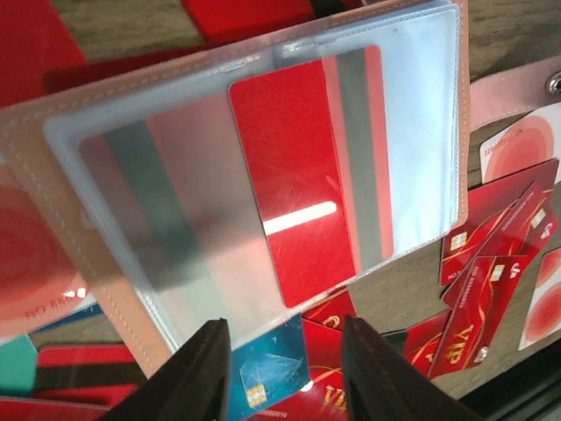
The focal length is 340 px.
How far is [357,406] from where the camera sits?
0.080 meters

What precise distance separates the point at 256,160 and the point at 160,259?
1.67 inches

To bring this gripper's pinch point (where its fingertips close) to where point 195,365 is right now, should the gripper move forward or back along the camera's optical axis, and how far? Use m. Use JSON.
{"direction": "back", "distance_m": 0.030}

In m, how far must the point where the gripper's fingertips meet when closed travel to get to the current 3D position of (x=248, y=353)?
0.058

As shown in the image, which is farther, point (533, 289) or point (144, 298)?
point (533, 289)

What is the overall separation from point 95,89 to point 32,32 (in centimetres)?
1.8

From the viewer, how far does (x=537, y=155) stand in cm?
18.5

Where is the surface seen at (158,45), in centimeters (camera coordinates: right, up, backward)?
(-3.6, 4.8, -9.6)

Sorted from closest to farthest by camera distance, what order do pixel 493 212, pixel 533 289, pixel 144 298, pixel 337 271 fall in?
pixel 144 298 → pixel 337 271 → pixel 493 212 → pixel 533 289

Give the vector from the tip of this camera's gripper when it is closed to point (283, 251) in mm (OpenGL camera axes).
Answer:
(-1, 21, -28)

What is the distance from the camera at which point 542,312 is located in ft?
0.832

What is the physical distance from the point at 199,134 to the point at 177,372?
0.063m

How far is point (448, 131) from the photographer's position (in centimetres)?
13.6

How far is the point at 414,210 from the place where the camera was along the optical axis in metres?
0.143

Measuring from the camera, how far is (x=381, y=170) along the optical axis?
0.422ft

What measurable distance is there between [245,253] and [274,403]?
0.089 metres

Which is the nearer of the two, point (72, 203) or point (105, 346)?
point (72, 203)

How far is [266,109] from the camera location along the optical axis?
0.102 m

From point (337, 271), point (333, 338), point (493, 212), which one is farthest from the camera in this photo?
point (493, 212)

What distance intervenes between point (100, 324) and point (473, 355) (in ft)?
0.750

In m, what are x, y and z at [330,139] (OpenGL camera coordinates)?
(0.015, 0.025, -0.115)

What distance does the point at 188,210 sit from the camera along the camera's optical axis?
0.104 m

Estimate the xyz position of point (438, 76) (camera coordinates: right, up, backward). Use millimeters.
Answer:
(57, 50, -125)

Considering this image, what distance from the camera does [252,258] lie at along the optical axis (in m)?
0.119

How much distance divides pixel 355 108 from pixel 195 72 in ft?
0.172

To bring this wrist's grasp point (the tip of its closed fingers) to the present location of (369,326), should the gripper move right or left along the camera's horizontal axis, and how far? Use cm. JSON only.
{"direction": "right", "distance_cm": 2.0}

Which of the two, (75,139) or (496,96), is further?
(496,96)
